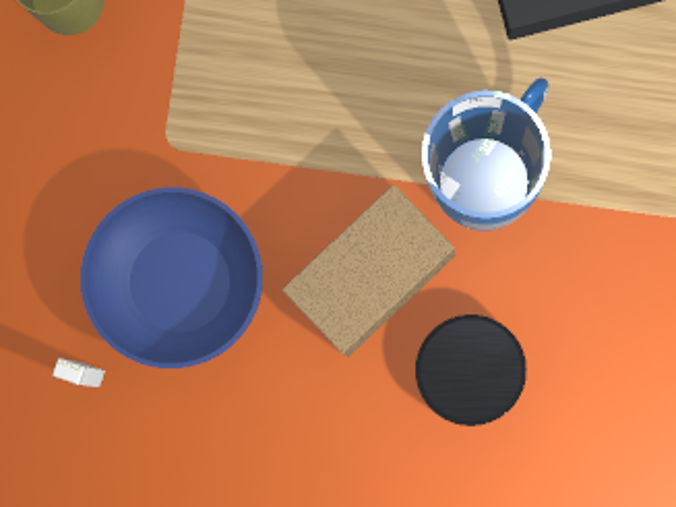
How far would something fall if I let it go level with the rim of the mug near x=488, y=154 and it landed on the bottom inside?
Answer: approx. 11 cm
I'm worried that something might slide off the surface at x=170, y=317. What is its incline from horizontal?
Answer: approx. 0 deg
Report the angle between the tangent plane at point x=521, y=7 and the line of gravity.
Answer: approx. 90 deg
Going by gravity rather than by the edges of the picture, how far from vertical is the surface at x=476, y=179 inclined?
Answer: approx. 90 deg
